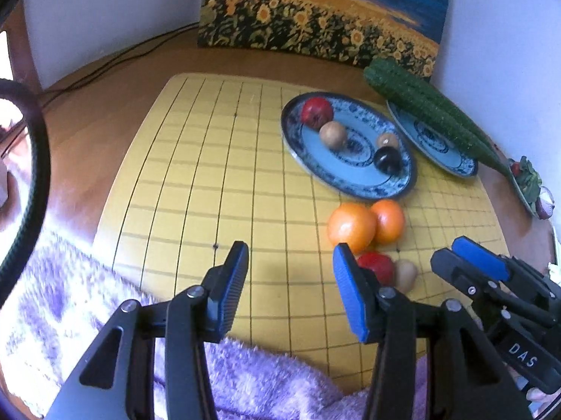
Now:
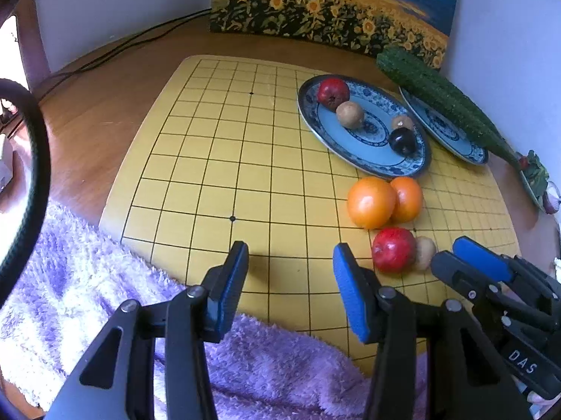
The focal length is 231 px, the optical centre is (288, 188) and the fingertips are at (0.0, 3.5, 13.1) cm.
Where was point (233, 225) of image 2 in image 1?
[216, 253]
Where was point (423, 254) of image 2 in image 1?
[402, 277]
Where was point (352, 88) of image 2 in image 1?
[337, 104]
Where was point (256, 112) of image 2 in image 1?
[239, 135]
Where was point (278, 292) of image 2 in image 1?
[259, 317]
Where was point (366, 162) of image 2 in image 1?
[349, 184]
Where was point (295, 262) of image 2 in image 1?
[276, 288]
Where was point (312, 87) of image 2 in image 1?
[296, 107]
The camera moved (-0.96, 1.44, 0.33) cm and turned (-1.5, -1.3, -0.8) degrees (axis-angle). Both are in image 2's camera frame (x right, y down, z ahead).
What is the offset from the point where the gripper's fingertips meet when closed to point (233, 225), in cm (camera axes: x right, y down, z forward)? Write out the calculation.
Same point in image 1: (216, 253)
Lens distortion: too large to triangulate
Depth ≈ 13.9 cm
Right of the camera = (x - centre x) × depth / focal length = (233 - 288) × 13.9 / 231 = -3.3 cm
Down from the camera = (y - centre y) × depth / focal length = (225 - 188) × 13.9 / 231 = 2.2 cm
From the fingertips = (right, down, depth) - fingertips = (-3.3, 2.2, 13.9) - (0.0, 3.5, 13.1) = (-3.3, -1.3, 0.8) cm
Between the fingers? maybe
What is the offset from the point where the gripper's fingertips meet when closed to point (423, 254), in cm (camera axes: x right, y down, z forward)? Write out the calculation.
Same point in image 1: (402, 277)
Lens distortion: too large to triangulate
Depth ≈ 13.2 cm
Right of the camera ≈ 9.1 cm
Down from the camera ≈ 4.5 cm
From the fingertips = (right, down, depth) - fingertips = (9.1, 4.5, 13.2) - (0.0, 3.5, 13.1) = (9.1, 1.0, 0.1) cm
Between the fingers? no
